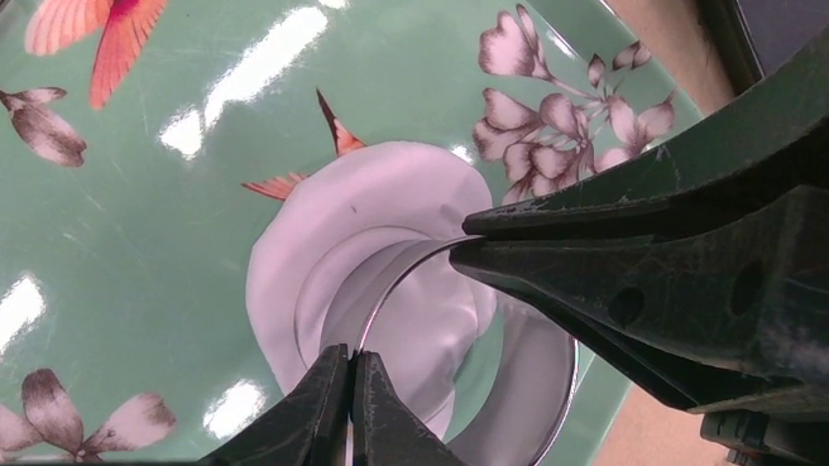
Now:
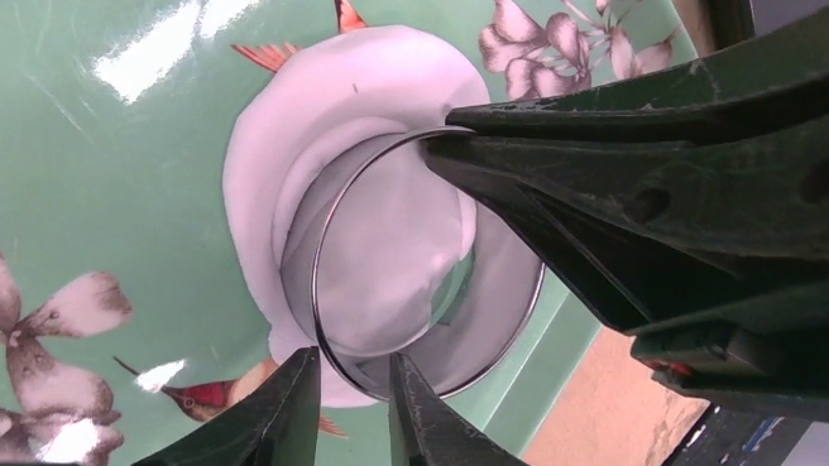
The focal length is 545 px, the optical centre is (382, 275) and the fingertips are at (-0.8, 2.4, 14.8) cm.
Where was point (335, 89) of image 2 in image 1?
[338, 211]
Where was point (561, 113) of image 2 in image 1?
[553, 212]
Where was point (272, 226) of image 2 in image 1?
[296, 337]
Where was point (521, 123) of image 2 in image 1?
[521, 225]
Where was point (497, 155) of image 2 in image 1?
[503, 260]
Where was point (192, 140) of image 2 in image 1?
[215, 271]
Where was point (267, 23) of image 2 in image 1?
[270, 158]
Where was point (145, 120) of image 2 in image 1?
[172, 260]
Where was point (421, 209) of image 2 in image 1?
[434, 301]
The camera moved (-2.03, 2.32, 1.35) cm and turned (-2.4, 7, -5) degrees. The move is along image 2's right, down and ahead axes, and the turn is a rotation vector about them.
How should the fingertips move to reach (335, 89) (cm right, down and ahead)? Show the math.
In image 1: (338, 211)
Lens distortion: small
Without the rotation = (338, 211) rotated by (2.4, -7, 5) degrees = (277, 180)
Shift in y = 180 - 89 = 91 px
Pixels from centre = 180 - 275 = -95 px
Depth = (focal length × move down - pixels from centre × move ahead) / shift = (545 × 2.32 - (-95) × 1.35) / 91 = (1264.4 - (-128.25)) / 91 = 1392.65 / 91 = 15.3 cm
Right of the camera = (x - centre x) × depth / focal length = (335 - 382) × 15.3 / 545 = -1.3 cm
Down from the camera = (y - centre y) × depth / focal length = (89 - 275) × 15.3 / 545 = -5.2 cm
From the fingertips = (right, down, depth) - fingertips = (-1.3, -5.2, 15.3) - (-0.8, 2.4, 14.8) = (-0.5, -7.6, 0.5) cm
If I closed now, would that point be between the fingertips? no
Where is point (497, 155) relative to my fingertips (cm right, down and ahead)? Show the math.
In image 1: (503, 260)
Lens distortion: small
Without the rotation = (503, 260) rotated by (2.4, -7, 5) degrees = (437, 245)
Shift in y = 245 - 155 = 90 px
Pixels from centre = 245 - 275 = -30 px
Depth = (focal length × move down - pixels from centre × move ahead) / shift = (545 × 2.32 - (-30) × 1.35) / 90 = (1264.4 - (-40.5)) / 90 = 1304.9 / 90 = 14.5 cm
Right of the camera = (x - centre x) × depth / focal length = (497 - 382) × 14.5 / 545 = 3.1 cm
Down from the camera = (y - centre y) × depth / focal length = (155 - 275) × 14.5 / 545 = -3.2 cm
From the fingertips = (right, down, depth) - fingertips = (3.1, -3.2, 14.5) - (-0.8, 2.4, 14.8) = (3.9, -5.6, -0.3) cm
If I closed now, would that point be between the fingertips? no
